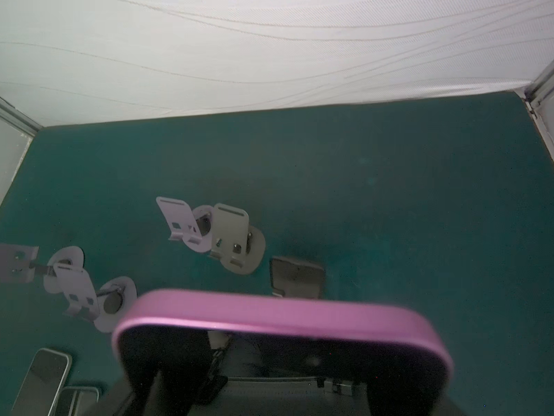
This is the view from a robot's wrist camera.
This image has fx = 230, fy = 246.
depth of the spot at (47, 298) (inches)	17
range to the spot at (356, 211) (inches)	16
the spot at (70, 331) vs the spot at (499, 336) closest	spot at (499, 336)
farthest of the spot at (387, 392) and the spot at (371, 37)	spot at (371, 37)
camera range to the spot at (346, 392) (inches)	3
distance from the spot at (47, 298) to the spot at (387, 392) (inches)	24
